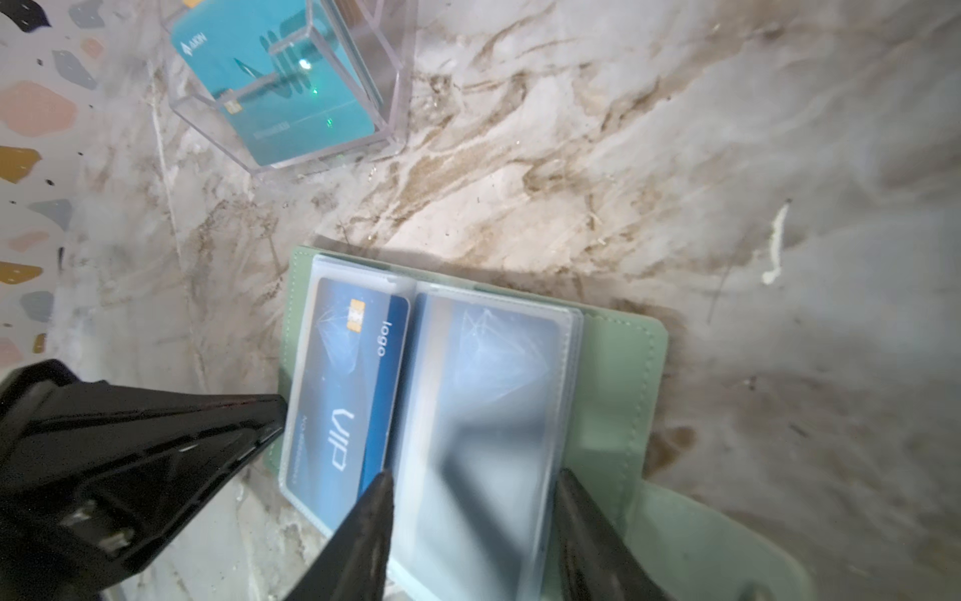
vertical aim offset for the teal card at x=276, y=88, gripper frame = Up by 9.7cm
the teal card at x=276, y=88 depth along approach from fingertips = 10.2cm
gripper lateral delta to the teal card at x=276, y=88 = Left by 8.1cm
